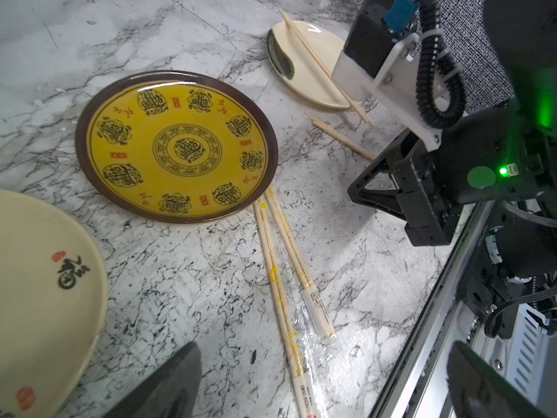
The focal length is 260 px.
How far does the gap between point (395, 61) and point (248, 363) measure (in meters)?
0.203

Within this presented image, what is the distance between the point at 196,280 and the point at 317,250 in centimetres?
10.1

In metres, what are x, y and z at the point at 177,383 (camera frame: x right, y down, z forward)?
(-0.030, 0.051, 0.085)

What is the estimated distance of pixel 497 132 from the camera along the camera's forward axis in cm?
12.4

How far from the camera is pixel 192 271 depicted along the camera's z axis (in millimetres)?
199

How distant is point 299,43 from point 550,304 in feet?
1.507

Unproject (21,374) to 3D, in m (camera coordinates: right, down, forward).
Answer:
(-0.132, 0.081, 0.158)

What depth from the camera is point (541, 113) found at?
0.309ft

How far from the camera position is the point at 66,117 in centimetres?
22.9

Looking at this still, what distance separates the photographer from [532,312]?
0.259 meters

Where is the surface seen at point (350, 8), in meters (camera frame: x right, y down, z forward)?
(0.133, -0.340, 0.446)

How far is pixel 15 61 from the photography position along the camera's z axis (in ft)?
0.781

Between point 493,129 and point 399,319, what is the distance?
167 millimetres

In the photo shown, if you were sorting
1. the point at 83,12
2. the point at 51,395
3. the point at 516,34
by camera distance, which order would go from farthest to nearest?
the point at 83,12, the point at 51,395, the point at 516,34

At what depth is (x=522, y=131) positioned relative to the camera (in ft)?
0.378

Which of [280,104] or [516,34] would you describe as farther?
[280,104]

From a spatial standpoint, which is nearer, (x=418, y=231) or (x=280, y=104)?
(x=418, y=231)

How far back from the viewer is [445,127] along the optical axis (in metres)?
0.137

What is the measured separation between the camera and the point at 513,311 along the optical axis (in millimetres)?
243

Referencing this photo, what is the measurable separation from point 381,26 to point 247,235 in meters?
0.166

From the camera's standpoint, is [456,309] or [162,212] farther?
[456,309]

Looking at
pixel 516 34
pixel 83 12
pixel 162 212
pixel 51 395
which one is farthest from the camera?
pixel 83 12
